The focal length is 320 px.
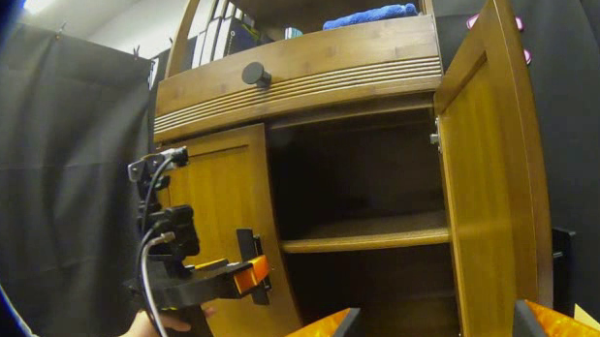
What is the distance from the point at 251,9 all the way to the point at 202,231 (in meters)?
0.721

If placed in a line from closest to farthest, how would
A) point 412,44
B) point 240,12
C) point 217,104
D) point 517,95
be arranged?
point 517,95, point 412,44, point 217,104, point 240,12

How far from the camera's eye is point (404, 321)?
729 millimetres

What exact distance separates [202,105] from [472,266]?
56.5cm

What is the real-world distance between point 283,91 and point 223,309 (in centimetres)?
46.7

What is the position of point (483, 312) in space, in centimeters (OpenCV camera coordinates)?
(19.2, 19.2, 27.3)

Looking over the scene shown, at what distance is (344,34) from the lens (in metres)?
0.489

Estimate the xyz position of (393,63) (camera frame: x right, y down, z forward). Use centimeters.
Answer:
(13.6, -19.1, 45.3)

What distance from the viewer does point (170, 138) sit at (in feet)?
2.044

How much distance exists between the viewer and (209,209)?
56.2 centimetres

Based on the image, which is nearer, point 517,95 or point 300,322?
point 517,95

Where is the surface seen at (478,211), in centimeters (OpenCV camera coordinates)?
(16.5, 4.7, 25.3)

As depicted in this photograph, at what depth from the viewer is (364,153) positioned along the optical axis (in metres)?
0.878

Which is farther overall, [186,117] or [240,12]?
[240,12]

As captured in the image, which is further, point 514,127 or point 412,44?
point 412,44

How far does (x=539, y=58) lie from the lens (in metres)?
0.784

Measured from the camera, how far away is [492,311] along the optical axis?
9.12 inches

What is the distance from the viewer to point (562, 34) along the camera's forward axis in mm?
735

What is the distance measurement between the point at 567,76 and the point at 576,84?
0.149 feet

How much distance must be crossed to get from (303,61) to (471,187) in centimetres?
37.3

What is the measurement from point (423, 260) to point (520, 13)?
1.103m

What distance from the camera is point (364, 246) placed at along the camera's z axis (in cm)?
48.0

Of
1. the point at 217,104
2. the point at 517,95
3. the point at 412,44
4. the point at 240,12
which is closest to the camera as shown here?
the point at 517,95
